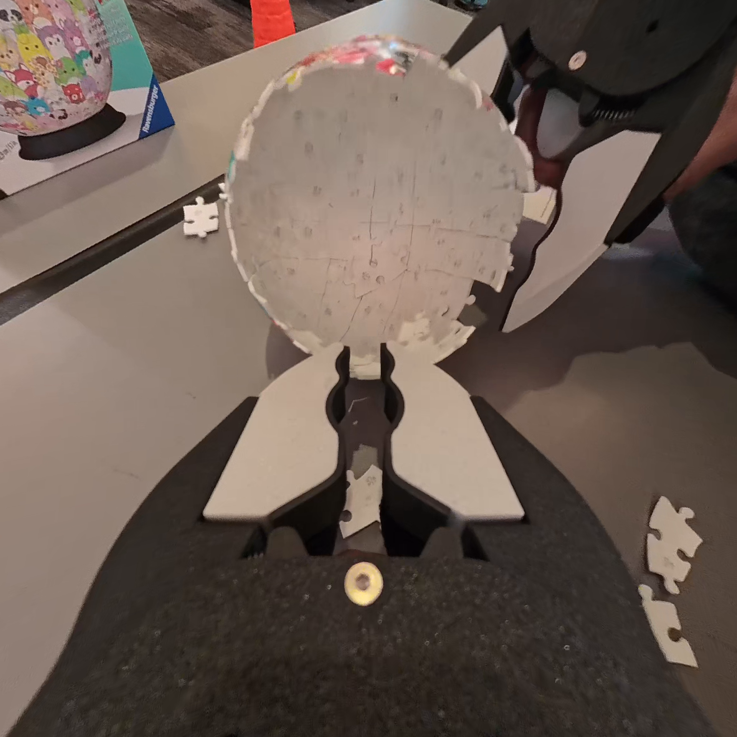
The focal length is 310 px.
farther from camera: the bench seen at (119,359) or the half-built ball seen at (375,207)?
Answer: The bench.
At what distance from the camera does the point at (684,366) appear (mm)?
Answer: 213 millimeters.
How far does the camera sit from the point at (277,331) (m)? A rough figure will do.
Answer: 0.20 meters.
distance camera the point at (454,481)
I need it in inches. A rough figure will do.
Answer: 3 inches.
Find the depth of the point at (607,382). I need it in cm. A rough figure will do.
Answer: 20 centimeters.
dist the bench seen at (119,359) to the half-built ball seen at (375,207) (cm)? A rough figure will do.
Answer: 17 centimeters.
